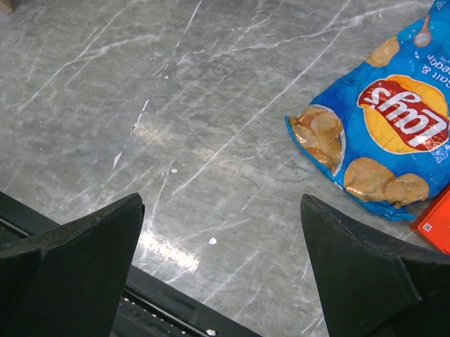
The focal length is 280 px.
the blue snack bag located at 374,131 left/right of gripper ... Right.
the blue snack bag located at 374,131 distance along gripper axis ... 0.16 m.
